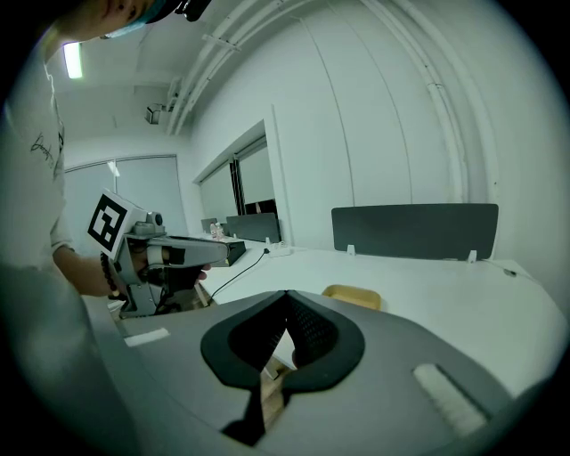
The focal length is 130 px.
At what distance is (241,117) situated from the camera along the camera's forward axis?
1089 millimetres

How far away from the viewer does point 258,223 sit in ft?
3.63

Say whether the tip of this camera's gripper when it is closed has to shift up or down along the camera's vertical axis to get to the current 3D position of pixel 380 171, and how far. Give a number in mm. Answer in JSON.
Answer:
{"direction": "up", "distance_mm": 329}

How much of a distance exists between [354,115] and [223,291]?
1098 mm

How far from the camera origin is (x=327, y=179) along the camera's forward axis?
766mm

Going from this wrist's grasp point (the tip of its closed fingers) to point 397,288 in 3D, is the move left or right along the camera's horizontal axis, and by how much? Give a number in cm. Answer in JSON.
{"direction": "right", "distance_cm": 38.8}

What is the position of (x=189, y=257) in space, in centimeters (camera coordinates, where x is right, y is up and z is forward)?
(-11.9, -4.0, 14.3)

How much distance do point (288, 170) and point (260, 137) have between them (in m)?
0.64

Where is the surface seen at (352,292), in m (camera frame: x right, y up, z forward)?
(0.206, -0.210, 0.371)

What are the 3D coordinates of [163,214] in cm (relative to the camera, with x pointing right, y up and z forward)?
(-226.4, 20.7, 197.4)

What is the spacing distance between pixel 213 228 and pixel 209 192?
1.03 meters

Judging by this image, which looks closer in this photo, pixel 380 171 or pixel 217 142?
pixel 380 171

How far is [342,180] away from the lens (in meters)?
0.71

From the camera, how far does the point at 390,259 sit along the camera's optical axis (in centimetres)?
52.9

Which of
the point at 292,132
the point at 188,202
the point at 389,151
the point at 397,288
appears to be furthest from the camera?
the point at 188,202

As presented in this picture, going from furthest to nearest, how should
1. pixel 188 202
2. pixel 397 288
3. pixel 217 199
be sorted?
pixel 188 202, pixel 217 199, pixel 397 288

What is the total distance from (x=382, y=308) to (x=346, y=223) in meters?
0.42

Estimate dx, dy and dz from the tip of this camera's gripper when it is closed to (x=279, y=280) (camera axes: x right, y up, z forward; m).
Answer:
(-0.023, -0.188, 0.451)

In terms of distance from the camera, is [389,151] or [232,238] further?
[232,238]

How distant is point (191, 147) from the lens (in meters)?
2.19

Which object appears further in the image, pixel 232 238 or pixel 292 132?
pixel 232 238

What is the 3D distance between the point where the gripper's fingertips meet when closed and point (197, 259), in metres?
0.11

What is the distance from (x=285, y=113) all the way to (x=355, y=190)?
74.3 centimetres

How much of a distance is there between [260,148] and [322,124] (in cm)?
78.2

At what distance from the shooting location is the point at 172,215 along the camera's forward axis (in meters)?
2.09

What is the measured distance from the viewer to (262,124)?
0.99 m

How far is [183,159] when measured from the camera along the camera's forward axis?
2.16 m
